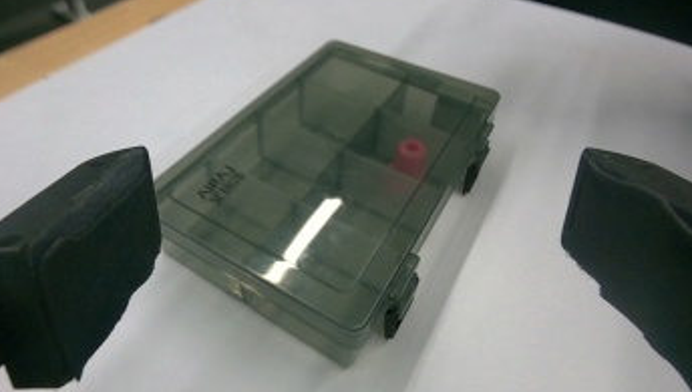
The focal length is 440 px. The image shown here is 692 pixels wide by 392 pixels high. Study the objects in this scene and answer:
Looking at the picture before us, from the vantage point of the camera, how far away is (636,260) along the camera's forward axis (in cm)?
7.6

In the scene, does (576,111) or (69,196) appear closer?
(69,196)

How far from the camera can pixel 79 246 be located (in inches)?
2.57

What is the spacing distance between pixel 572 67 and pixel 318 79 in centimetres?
26.0

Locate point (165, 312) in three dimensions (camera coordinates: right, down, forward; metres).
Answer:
(-0.095, 0.062, 0.229)

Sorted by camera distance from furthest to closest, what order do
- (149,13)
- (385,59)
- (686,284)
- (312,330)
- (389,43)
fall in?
1. (149,13)
2. (389,43)
3. (385,59)
4. (312,330)
5. (686,284)

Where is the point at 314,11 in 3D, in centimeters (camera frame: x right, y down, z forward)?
(-3.3, -19.8, 45.9)

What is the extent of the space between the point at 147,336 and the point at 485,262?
192mm

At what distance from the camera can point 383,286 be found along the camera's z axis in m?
0.195

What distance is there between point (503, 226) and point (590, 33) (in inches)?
12.02

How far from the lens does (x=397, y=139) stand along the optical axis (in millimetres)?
290

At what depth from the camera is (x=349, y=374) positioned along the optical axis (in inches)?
8.47

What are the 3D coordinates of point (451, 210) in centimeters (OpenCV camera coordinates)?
(6.9, 0.9, 29.0)

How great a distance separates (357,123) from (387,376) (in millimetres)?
162

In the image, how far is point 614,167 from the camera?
8.1cm

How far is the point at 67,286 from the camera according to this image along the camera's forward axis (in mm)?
63

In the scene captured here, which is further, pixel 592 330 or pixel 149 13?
pixel 149 13

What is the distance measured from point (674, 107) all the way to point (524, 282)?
0.834 feet

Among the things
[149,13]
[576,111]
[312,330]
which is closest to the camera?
[312,330]

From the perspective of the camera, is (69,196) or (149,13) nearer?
(69,196)

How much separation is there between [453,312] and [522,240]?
0.072m

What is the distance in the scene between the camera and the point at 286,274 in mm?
198

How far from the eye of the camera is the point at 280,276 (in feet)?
0.647
